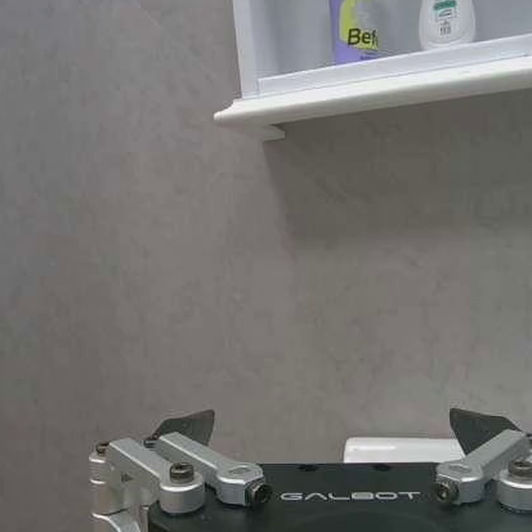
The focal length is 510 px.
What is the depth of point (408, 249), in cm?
56.8
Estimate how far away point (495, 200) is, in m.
0.537
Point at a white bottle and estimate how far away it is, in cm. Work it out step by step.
Pixel: (447, 12)
Endpoints: (420, 18), (474, 18)
Span in pixels = 474 − 420 = 54 px
Physical span ≈ 4.7 cm
Distance = focal length × physical span / span in pixels = 510 × 4.7 / 54 = 44.4 cm
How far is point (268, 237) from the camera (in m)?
0.607
